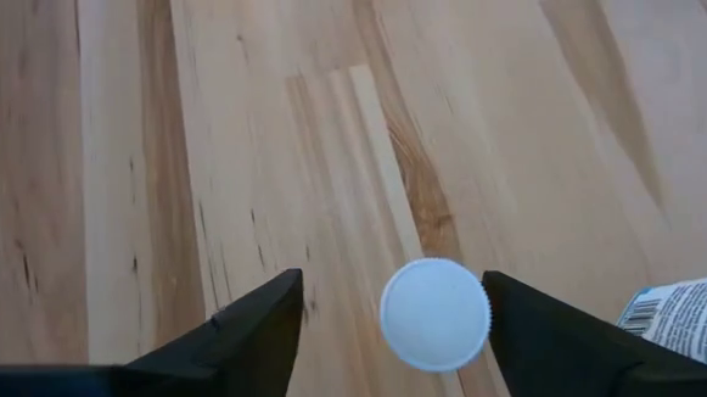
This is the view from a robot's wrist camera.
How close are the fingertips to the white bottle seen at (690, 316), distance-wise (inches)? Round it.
4 in.

